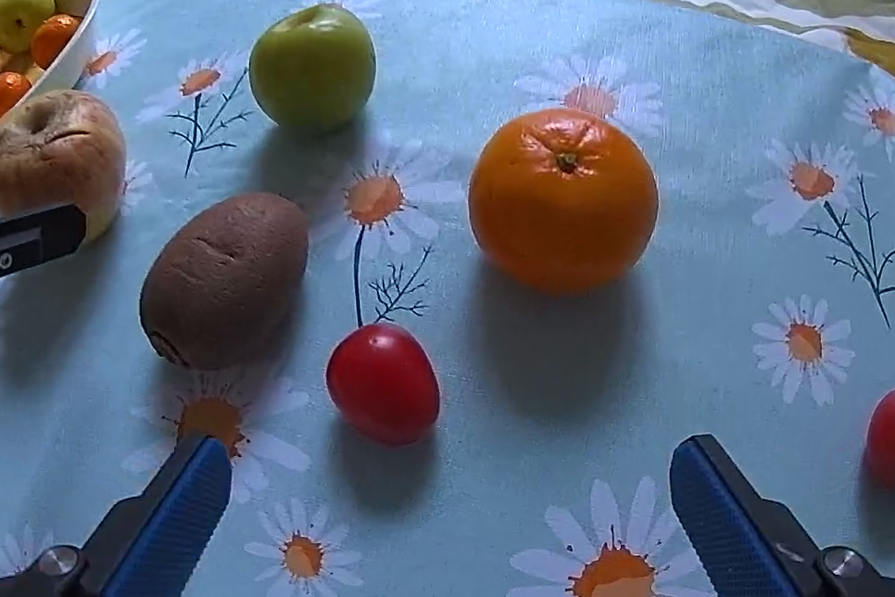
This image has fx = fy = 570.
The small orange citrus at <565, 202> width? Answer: It's about 5.5 centimetres across.
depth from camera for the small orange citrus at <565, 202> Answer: The camera is 15.0 centimetres from the small orange citrus at <565, 202>.
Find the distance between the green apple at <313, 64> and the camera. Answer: 19.3 centimetres or so.
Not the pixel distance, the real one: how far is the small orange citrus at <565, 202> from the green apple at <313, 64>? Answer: Close to 10.8 centimetres.
